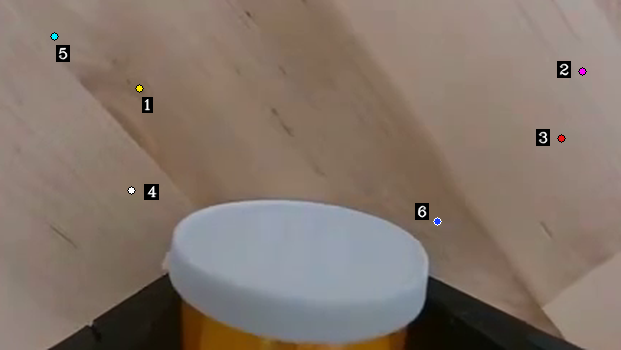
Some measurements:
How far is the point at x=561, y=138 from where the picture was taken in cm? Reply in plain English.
Approximately 11.0 centimetres.
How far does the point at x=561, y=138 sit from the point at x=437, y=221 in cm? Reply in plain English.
Estimated: 3.2 centimetres.
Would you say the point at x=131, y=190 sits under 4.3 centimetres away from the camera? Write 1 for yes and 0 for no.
0
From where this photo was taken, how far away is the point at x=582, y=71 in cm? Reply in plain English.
Looks like 10.7 centimetres.
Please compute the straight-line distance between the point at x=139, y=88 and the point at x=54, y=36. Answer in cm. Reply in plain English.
The distance is about 2.0 centimetres.
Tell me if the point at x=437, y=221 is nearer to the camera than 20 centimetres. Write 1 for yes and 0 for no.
1
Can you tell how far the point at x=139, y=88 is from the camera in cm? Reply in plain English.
Close to 9.6 centimetres.
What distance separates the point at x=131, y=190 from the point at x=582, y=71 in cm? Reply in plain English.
Around 10.1 centimetres, point to point.
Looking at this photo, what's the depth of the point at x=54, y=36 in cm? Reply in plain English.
The point at x=54, y=36 sits about 9.2 centimetres away.
